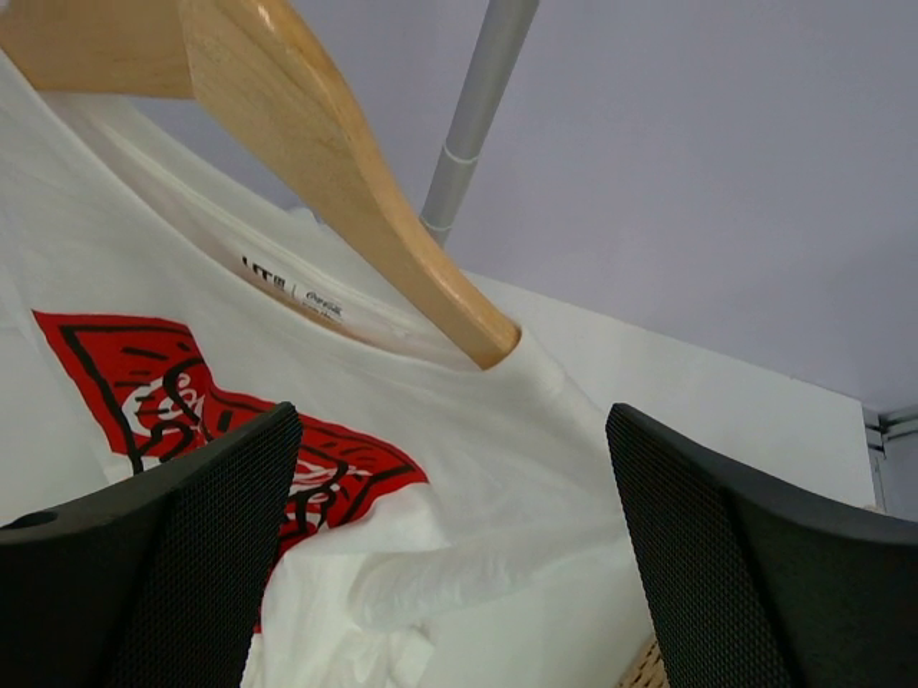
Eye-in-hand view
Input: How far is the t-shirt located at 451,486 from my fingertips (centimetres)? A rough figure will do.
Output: 17
